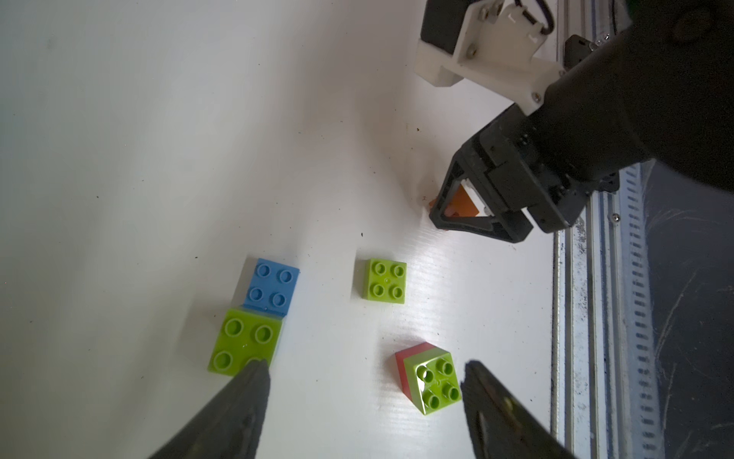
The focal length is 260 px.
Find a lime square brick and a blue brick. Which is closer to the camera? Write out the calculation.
Lime square brick: at (385, 273), depth ≈ 21.0 cm
Blue brick: at (271, 287), depth ≈ 18.7 cm
Depths: 18.7 < 21.0
Closer to the camera: blue brick
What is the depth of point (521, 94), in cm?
14.1
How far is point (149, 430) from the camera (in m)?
0.17
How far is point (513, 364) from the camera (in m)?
0.24
